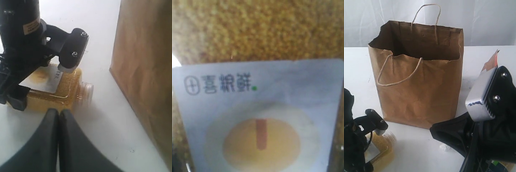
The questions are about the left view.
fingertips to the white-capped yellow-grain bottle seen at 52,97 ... 19 centimetres.
